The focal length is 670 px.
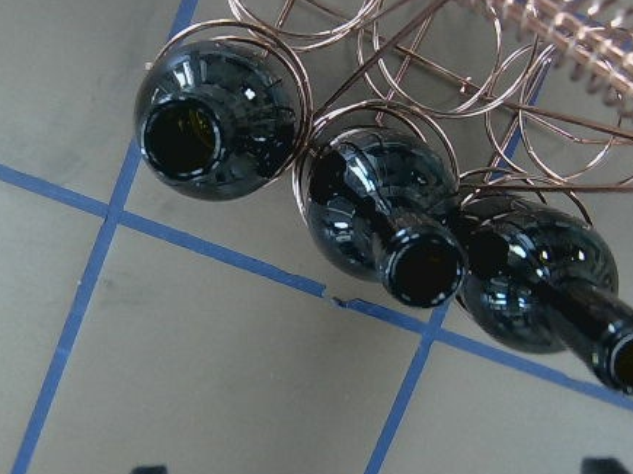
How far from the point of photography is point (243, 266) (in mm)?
468

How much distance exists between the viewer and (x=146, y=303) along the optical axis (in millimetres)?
468

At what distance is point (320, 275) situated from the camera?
0.47 m

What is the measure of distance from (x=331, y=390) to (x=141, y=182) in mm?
198

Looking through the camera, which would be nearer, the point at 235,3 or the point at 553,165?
the point at 235,3

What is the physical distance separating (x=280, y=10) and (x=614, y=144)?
0.25 meters

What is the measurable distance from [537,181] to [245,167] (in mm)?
254

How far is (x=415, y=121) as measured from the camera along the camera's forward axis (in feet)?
1.49

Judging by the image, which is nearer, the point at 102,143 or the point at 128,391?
the point at 102,143

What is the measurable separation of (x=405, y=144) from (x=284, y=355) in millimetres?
224

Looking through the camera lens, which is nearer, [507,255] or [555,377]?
[507,255]

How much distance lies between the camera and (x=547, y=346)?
309 mm

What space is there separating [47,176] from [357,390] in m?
0.26

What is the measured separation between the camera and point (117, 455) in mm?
485

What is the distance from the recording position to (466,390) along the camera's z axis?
19.37 inches

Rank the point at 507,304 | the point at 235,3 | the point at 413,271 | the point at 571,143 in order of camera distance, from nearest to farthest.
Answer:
the point at 413,271, the point at 507,304, the point at 235,3, the point at 571,143

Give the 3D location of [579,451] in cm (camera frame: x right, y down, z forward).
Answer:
(19.8, 16.1, 50.6)

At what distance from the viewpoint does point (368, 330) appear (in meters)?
0.48

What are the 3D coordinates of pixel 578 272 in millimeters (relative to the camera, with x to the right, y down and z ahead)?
(114, 16, 292)

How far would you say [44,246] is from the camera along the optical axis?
0.46m

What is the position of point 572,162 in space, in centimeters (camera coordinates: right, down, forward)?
(18.0, -5.3, 46.8)

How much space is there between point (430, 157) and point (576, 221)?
7.8cm

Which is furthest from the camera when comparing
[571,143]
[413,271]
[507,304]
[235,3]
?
[571,143]
